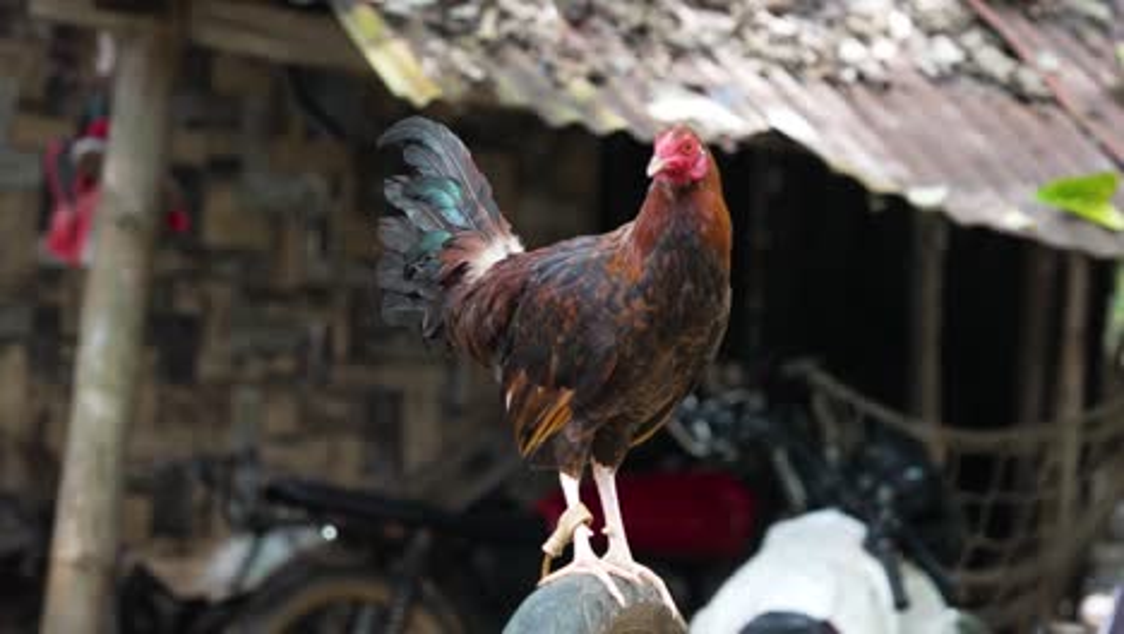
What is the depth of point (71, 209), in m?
5.973
